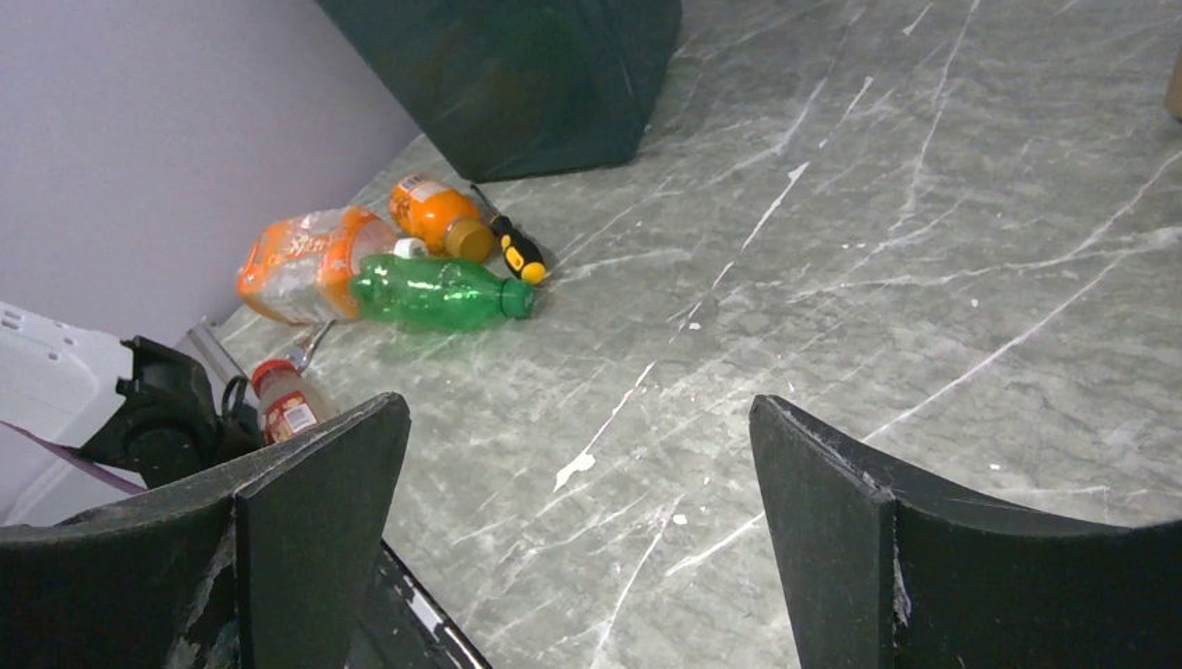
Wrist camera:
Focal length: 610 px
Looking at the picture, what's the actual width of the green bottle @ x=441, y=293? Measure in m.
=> Roughly 0.058 m.
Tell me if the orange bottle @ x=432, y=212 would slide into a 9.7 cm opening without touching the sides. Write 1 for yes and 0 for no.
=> 1
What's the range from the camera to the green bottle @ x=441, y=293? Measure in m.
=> Roughly 0.506 m.
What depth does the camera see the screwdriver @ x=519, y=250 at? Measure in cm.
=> Roughly 52.1 cm.
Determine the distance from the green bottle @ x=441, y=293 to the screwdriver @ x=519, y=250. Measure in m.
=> Roughly 0.075 m.
